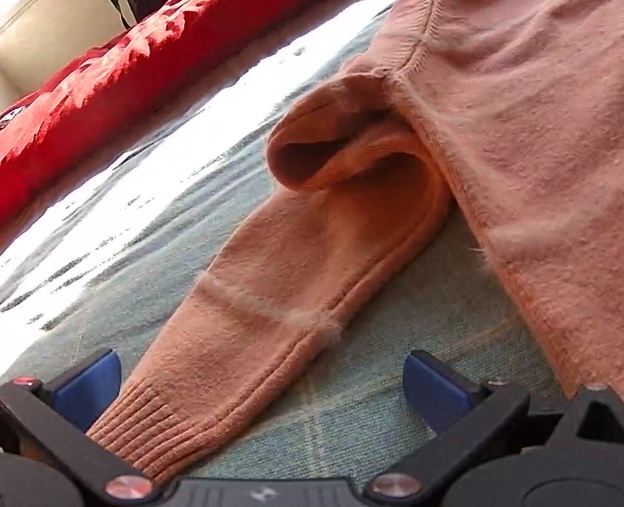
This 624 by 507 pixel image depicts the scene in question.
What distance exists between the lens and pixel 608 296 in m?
0.121

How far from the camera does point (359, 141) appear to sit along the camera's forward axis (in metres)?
0.208

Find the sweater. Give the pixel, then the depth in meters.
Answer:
(603, 110), 0.172 meters

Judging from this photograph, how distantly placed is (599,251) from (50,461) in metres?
0.166

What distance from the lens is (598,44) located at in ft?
0.662

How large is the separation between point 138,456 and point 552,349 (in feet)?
0.512

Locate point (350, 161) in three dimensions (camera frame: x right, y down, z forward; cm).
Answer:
(1.9, -4.4, 21.1)

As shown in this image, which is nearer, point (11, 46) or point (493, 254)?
point (493, 254)

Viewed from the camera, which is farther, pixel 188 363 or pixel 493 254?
pixel 188 363

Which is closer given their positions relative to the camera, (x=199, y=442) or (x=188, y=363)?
(x=199, y=442)

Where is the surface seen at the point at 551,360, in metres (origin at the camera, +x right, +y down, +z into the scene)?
(0.072, 0.031, 0.117)

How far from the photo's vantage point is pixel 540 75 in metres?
0.211

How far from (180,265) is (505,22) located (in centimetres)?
28.1

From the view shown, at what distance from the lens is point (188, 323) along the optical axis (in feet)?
0.706

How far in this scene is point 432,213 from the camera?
18.7cm

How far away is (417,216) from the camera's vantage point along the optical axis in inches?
7.49

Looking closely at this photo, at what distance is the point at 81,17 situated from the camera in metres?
1.872

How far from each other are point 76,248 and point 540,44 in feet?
1.398
